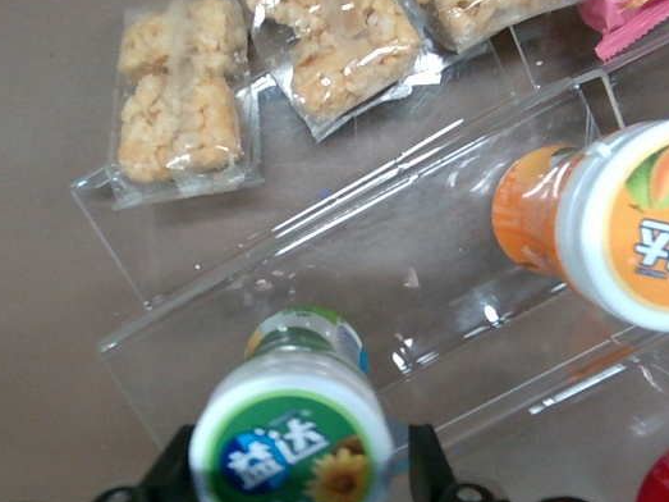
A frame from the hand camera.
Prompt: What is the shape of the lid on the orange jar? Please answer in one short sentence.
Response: The lid of the orange jar is round.

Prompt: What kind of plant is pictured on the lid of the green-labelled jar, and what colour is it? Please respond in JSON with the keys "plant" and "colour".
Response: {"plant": "flower", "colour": "yellow"}

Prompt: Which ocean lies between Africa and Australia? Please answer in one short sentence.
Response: The Indian Ocean lies between Africa and Australia.

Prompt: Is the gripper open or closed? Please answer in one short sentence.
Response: The gripper is open, with its black fingers apart.

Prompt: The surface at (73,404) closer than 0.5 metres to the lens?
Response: yes

